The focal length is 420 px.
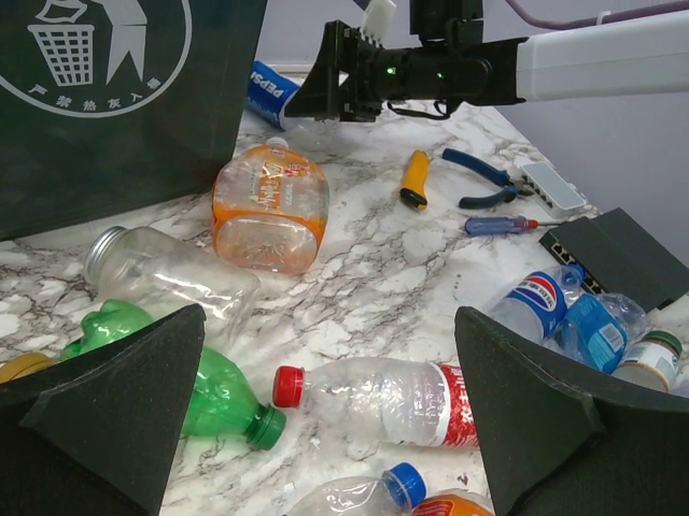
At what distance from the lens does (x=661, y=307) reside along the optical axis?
584 mm

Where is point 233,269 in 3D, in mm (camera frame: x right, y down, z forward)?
(-98, 5, 361)

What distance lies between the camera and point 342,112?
0.498m

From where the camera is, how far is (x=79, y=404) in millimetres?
81

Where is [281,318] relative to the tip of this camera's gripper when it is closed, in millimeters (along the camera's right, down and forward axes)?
(-57, 34, 253)

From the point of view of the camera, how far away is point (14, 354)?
1.034ft

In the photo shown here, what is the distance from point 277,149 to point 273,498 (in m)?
0.340

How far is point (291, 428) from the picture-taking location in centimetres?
34.3

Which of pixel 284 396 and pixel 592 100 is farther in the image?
pixel 592 100

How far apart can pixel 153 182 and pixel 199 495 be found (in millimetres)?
282

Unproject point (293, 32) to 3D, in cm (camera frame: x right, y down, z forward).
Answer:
(-8.9, -37.3, 67.7)

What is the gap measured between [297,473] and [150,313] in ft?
0.563

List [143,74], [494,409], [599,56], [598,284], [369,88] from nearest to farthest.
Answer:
[494,409]
[143,74]
[599,56]
[369,88]
[598,284]

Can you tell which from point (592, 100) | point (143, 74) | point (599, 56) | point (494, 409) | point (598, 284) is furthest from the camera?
point (592, 100)

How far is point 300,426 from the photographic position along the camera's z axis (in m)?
0.347

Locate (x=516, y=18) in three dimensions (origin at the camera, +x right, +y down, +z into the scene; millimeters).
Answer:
(323, -470, 800)

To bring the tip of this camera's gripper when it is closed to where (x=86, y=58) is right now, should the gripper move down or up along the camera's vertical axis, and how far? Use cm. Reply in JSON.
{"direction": "up", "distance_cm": 15.5}

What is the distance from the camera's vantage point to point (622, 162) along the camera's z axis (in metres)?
0.699

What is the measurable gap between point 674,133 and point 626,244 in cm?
18.9

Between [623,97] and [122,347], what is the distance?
2.689ft

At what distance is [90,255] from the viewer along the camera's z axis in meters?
0.322

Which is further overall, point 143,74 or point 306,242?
point 306,242

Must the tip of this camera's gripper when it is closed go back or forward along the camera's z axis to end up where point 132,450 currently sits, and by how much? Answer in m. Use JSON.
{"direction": "back", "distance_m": 0.049}

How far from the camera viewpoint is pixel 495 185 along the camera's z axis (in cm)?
66.0

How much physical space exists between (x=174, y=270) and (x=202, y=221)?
0.107 m

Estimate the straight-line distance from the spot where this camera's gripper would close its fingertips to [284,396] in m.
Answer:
0.193

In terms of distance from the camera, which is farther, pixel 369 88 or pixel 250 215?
pixel 369 88
